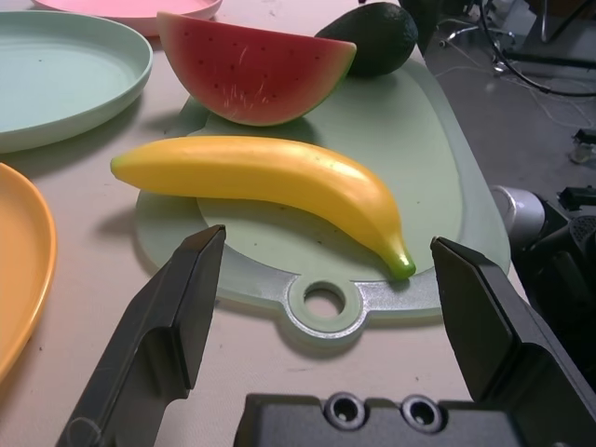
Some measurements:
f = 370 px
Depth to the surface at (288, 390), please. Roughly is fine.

Roughly 0.15 meters

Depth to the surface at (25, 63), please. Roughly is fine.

Roughly 0.30 meters

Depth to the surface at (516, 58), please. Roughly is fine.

Roughly 2.62 meters

